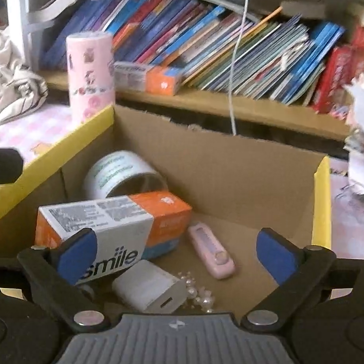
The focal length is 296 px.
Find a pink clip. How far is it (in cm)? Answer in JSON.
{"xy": [211, 251], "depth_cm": 28.9}
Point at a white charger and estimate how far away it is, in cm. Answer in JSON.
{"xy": [152, 284], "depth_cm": 22.8}
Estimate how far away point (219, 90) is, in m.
0.578
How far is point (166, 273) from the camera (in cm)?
23.8
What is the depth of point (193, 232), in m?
0.310
